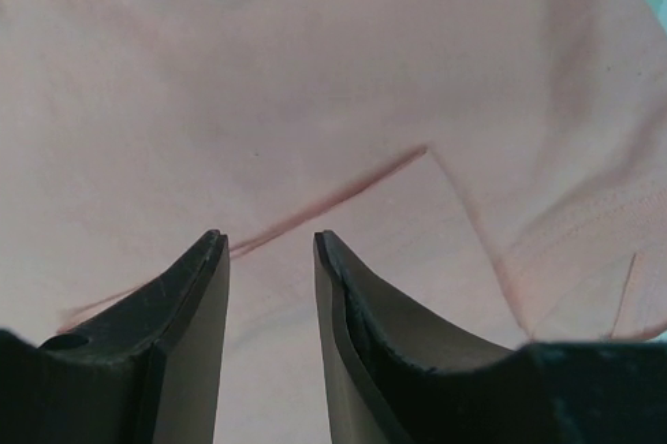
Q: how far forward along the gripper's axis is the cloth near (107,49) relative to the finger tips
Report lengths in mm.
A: 73 mm or so.
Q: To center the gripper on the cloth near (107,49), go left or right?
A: The answer is left.
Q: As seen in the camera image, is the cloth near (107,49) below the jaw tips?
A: No.
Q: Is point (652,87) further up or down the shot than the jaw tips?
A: Point (652,87) is further up in the shot.
